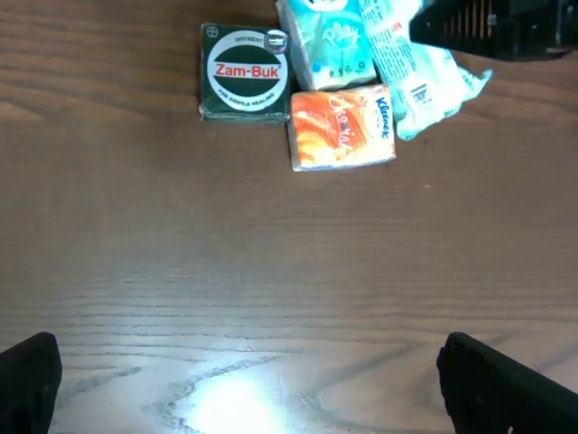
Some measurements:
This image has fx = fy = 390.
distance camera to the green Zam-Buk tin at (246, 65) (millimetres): 269
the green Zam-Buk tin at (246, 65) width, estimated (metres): 0.06
